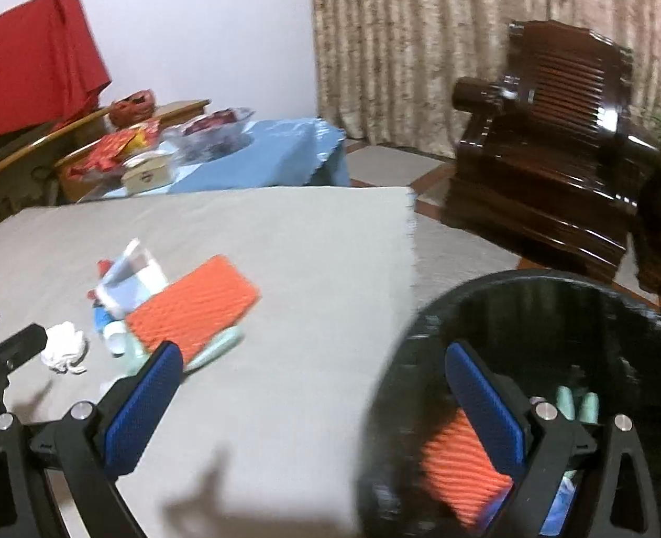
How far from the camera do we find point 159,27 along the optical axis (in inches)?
49.98

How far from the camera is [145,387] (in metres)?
0.08

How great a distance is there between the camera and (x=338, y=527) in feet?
0.53

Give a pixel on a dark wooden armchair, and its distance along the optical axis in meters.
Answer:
(548, 163), 0.995 meters

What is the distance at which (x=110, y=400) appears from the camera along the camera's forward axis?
67mm

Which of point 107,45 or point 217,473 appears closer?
point 217,473

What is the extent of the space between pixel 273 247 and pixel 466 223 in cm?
111.8

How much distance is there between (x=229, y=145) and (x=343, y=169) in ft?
1.60

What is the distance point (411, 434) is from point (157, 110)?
1842 millimetres

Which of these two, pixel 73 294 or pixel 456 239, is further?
pixel 456 239

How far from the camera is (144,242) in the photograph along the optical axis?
45.8 centimetres

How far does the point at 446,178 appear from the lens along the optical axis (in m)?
1.72

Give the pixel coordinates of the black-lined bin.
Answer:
(628, 310)

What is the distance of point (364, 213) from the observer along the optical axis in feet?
1.56

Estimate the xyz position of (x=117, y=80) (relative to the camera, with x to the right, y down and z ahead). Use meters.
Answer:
(-1.173, -1.038, 1.259)

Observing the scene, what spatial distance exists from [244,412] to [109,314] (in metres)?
0.23

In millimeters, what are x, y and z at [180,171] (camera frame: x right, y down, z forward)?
(-368, -238, 707)

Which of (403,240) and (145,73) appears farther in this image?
(145,73)

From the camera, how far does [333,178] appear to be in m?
1.11
